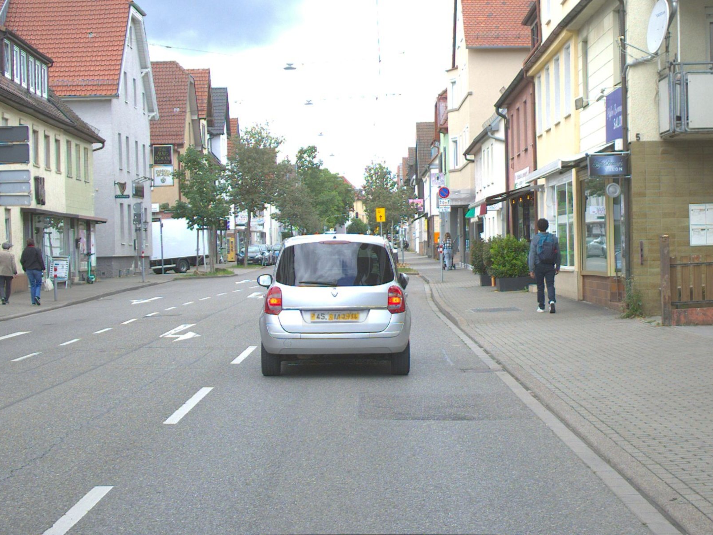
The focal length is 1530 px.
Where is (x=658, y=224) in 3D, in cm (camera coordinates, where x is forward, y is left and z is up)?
(2576, -511, 73)

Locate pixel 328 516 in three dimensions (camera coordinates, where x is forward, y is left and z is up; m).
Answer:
(8.74, 0.16, -1.41)

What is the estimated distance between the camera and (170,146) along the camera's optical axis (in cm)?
7800

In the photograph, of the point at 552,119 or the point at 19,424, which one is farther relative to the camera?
the point at 552,119

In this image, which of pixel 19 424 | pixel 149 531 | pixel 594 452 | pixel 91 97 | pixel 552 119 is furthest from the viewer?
pixel 91 97

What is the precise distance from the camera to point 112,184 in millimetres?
67085

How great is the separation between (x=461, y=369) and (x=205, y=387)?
356cm

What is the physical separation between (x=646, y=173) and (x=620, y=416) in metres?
13.2

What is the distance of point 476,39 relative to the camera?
237ft

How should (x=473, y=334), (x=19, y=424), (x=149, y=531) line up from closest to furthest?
(x=149, y=531), (x=19, y=424), (x=473, y=334)

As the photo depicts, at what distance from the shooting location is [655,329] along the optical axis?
23.9 m

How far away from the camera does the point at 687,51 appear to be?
2575cm

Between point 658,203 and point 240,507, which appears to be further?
point 658,203

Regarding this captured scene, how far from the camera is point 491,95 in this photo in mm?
68478

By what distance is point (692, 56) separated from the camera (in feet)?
81.9

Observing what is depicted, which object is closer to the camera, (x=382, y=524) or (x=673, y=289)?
(x=382, y=524)

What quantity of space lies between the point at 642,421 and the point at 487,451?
6.28 ft

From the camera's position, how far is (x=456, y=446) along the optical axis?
38.0 feet

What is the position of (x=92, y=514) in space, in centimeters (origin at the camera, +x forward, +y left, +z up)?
(892, 154, -143)

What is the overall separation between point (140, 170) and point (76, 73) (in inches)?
212

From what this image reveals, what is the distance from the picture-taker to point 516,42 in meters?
68.1

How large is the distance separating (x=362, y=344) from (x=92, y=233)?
4416cm

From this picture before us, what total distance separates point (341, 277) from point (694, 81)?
1067 cm
